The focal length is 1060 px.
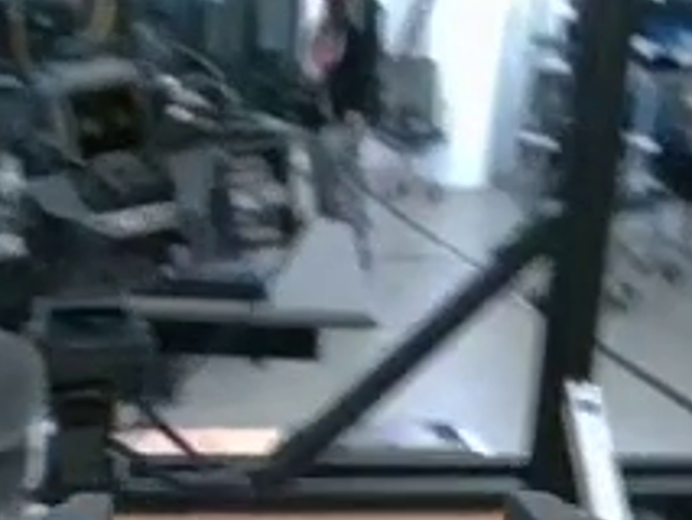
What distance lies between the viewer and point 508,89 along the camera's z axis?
570.5 centimetres

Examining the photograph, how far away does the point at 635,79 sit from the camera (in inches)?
31.09

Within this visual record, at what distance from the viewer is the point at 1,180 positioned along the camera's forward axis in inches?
20.76

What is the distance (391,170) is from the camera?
542.0 centimetres

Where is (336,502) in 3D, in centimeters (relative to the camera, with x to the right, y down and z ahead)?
(-0.9, 18.7, 80.6)

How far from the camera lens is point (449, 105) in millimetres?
5620

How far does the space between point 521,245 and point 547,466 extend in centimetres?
17.6

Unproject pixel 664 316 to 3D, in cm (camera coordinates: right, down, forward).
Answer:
(149.1, 28.2, 523.6)

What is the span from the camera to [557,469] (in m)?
0.837

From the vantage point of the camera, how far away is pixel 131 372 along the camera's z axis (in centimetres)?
75.5

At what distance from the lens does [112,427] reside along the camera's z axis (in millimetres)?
775

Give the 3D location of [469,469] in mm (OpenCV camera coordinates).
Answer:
(101, 176, 891)

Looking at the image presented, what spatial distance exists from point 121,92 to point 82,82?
0.022 meters

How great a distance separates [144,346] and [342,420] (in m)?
0.175

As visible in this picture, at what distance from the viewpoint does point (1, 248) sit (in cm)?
53.1
